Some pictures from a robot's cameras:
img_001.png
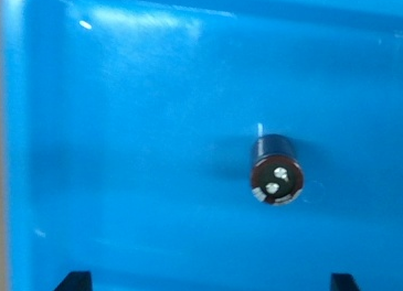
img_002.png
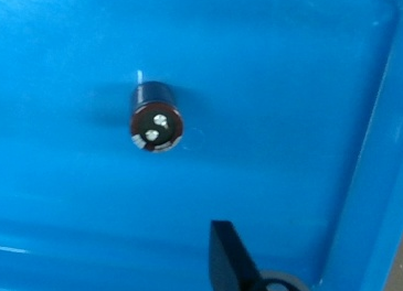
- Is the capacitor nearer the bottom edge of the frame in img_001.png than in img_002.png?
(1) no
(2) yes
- 2
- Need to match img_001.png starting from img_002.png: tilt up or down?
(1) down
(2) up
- 2
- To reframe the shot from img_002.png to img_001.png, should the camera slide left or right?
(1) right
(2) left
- 2
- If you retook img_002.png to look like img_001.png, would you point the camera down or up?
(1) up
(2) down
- 1
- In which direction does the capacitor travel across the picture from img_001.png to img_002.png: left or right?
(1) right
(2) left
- 2
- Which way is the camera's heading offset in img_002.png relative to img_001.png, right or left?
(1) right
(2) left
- 1
